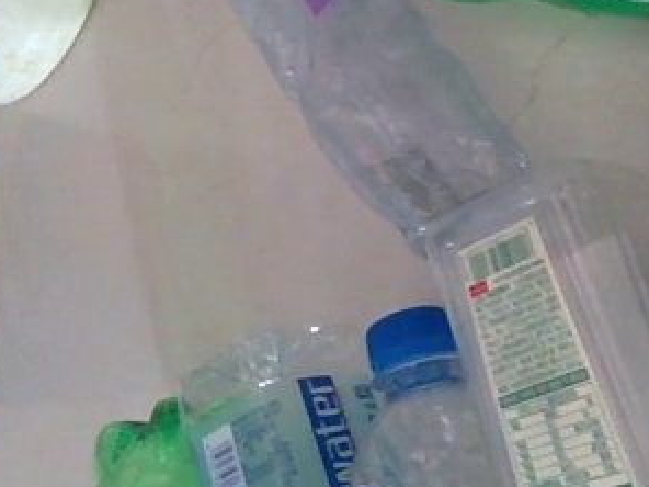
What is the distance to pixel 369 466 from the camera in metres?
0.26

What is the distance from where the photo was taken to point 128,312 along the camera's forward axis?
441 mm

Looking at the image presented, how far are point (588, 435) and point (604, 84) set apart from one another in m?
0.12

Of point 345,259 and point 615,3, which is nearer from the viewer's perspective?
point 615,3

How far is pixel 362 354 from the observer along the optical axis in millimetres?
310

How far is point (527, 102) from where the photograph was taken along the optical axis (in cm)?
28.6

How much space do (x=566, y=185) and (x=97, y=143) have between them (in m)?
0.32

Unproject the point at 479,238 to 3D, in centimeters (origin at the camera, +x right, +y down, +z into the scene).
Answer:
(4.1, -0.2, 22.8)

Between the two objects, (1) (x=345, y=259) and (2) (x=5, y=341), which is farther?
(2) (x=5, y=341)

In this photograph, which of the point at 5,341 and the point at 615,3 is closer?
the point at 615,3

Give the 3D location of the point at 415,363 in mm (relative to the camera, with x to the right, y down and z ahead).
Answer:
(28, 36, 271)

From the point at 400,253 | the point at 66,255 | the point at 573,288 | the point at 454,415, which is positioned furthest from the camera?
the point at 66,255

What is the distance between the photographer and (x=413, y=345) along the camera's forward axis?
0.27 meters

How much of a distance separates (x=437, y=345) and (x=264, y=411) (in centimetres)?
6.1

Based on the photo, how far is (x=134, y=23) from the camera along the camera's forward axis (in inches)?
18.04

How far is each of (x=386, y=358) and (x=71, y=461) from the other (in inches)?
9.88

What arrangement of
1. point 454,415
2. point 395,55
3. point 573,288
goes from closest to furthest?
point 573,288 < point 454,415 < point 395,55

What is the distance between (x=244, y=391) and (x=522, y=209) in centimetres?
12.0

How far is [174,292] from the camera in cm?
41.6

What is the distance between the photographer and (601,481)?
200 millimetres

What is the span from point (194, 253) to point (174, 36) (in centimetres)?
11.3

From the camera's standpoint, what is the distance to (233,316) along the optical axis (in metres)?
0.39

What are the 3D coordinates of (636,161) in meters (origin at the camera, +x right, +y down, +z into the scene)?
(0.096, -0.025, 0.258)
